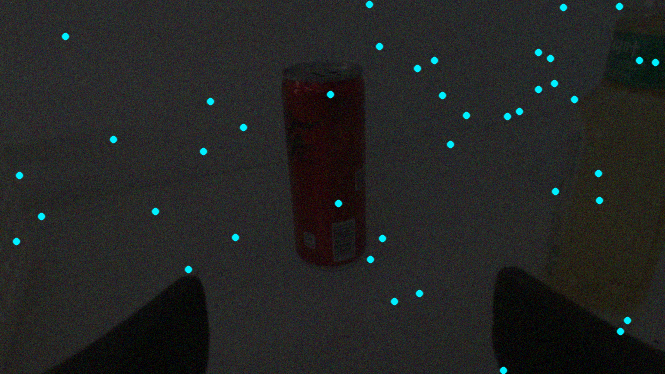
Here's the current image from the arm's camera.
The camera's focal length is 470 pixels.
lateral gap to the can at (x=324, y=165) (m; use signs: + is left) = +0.009
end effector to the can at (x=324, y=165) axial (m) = 0.191
